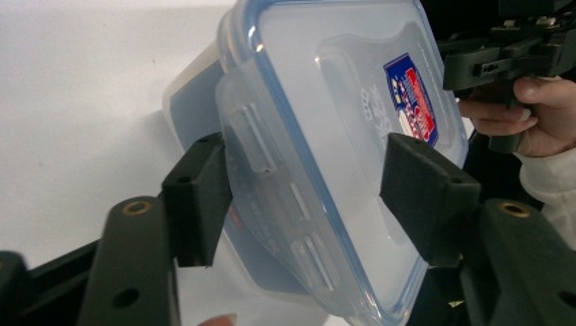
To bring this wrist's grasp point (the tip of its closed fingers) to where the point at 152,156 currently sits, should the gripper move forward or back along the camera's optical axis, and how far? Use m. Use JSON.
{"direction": "forward", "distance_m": 0.019}

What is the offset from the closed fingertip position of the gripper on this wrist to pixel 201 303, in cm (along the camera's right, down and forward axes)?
(-4.6, 5.7, 1.2)

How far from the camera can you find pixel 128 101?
0.131 metres

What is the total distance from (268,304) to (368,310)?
6.5 cm

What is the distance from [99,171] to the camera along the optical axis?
0.375 ft

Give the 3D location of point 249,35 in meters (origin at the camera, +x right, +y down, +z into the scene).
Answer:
(-0.011, -0.035, 0.081)

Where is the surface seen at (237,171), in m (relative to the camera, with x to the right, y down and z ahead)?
(-0.017, 0.003, 0.100)

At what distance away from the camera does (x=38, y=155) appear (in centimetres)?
10.3

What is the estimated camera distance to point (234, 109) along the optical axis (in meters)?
0.089

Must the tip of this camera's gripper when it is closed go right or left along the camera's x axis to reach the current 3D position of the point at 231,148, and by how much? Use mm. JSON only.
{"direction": "left", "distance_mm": 28}

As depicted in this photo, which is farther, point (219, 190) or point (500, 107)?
point (500, 107)

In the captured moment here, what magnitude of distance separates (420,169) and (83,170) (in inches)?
4.67

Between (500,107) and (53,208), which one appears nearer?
(53,208)

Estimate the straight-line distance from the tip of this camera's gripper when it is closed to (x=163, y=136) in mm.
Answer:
74

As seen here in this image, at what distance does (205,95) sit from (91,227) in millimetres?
64

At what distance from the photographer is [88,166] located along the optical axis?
0.368ft

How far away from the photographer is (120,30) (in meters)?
0.139

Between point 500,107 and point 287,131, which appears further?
point 500,107

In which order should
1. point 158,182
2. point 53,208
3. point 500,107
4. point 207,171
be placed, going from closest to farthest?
point 207,171 → point 53,208 → point 158,182 → point 500,107

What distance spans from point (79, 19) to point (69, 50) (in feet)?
0.058

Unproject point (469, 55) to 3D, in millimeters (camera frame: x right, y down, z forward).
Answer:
(119, -71, 193)

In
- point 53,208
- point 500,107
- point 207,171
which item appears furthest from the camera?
point 500,107

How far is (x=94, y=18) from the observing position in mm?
132

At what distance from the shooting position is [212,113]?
0.104m

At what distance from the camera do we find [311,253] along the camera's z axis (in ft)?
0.311

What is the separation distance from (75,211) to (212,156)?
0.061 m
